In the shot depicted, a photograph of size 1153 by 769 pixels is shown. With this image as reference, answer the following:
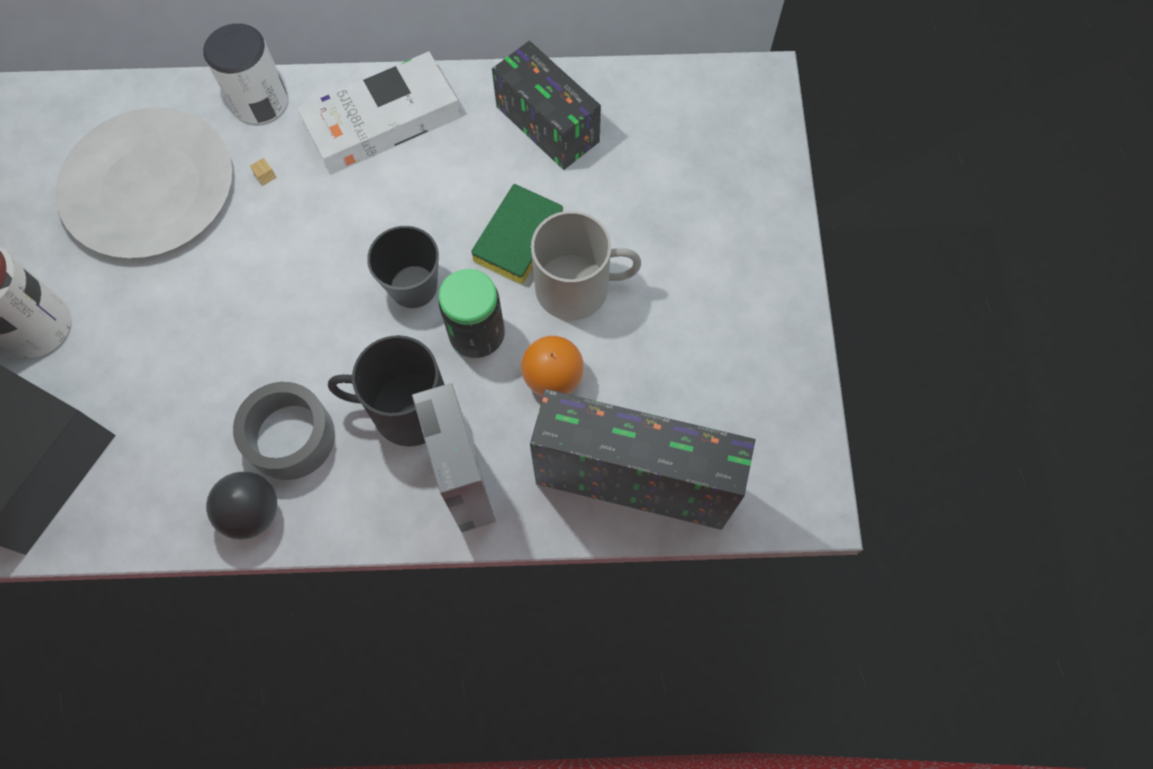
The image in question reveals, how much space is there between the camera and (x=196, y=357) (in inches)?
45.20

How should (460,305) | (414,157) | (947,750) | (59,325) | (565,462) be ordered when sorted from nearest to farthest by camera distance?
(565,462)
(460,305)
(59,325)
(414,157)
(947,750)

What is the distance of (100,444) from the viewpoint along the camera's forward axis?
109.5 centimetres

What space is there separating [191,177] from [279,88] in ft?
0.520

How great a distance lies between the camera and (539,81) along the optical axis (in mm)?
1189

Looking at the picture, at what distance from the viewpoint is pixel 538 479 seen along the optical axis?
1.071 meters

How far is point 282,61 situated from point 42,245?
0.481m

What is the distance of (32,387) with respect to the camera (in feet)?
3.411

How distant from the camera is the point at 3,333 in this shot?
1076mm

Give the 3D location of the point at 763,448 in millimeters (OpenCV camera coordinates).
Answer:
(213, 73, 1109)

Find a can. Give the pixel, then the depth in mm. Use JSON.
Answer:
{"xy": [246, 73], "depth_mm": 1167}

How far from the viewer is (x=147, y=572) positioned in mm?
1062

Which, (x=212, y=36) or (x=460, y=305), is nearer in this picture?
(x=460, y=305)

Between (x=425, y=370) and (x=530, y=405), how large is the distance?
0.127m

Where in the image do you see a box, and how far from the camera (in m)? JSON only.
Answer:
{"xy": [453, 457], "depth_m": 0.917}

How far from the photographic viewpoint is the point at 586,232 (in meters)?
1.131

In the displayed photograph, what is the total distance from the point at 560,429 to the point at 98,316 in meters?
0.610

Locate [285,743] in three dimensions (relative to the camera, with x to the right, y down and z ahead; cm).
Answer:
(-54.9, 67.8, 183.8)

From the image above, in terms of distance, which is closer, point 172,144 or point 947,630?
point 172,144
